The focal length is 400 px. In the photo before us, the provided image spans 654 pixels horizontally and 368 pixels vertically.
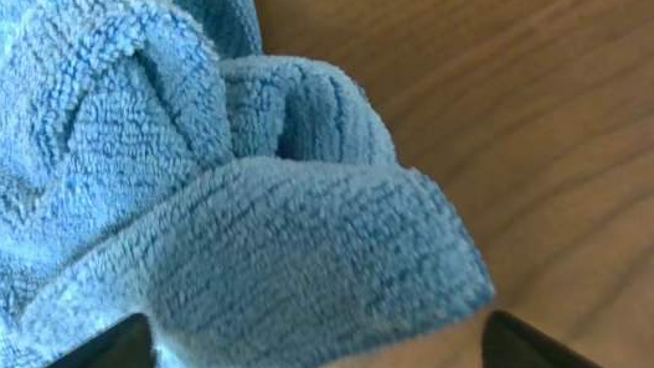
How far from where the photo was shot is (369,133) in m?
0.117

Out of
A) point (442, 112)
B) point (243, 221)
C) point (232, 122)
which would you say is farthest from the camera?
point (442, 112)

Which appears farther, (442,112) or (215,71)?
(442,112)

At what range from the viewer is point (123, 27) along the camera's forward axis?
102mm

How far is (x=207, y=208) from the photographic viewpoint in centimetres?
9.6

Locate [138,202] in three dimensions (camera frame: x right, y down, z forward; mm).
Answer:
(-51, 5, 106)

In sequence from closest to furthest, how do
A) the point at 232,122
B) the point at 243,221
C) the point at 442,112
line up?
the point at 243,221
the point at 232,122
the point at 442,112

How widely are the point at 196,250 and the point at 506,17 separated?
12.1 cm

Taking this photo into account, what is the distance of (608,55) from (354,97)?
0.082m

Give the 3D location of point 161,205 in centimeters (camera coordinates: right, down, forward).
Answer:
(-4.3, 0.5, 10.2)

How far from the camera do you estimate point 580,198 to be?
0.124 meters

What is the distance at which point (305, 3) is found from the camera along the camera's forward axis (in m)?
0.149

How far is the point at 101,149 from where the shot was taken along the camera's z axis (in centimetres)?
10.7

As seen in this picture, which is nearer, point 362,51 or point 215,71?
point 215,71

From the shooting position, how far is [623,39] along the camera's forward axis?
12.8 cm

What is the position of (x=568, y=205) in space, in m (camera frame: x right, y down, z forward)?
(0.073, 0.006, 0.124)

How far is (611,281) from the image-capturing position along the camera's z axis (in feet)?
0.391

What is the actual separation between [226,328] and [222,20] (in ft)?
0.348

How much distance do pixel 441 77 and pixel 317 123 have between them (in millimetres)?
49

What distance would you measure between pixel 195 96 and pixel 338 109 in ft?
0.128

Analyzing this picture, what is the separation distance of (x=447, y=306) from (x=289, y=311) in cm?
3.4

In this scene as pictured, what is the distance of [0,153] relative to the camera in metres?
0.115

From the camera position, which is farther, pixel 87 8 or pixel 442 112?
pixel 442 112
